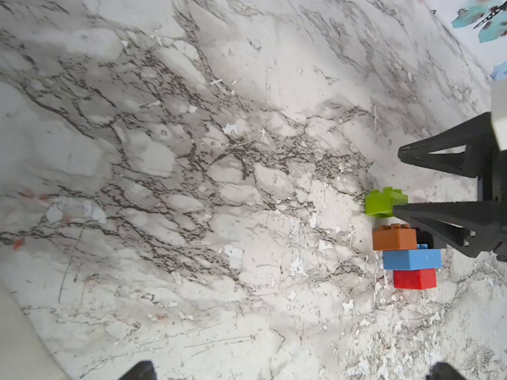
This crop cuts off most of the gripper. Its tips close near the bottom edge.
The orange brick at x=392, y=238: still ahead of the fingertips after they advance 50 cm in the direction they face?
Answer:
no
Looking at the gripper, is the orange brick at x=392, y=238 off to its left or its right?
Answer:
It's right for the orange brick at x=392, y=238.
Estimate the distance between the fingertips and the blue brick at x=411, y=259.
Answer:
Roughly 23 cm.
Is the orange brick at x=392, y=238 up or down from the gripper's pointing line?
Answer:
Move down.
